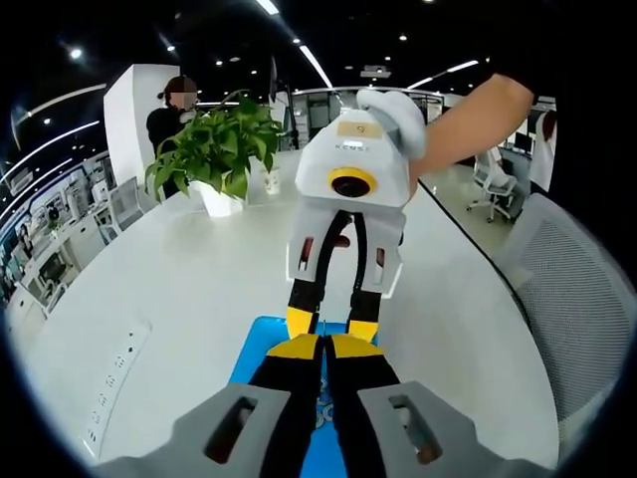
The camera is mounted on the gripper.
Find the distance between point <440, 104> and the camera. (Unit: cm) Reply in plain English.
It's 421.1cm away.
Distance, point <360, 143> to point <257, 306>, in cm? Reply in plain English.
Roughly 25.5cm.
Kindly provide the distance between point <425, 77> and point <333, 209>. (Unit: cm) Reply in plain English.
Somewhere around 619.2cm.
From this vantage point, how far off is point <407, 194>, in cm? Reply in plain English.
I'd estimate 12.8cm.
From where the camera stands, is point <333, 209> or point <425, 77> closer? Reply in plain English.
It's point <333, 209>.
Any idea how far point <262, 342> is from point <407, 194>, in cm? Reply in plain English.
Straight line: 19.3cm.
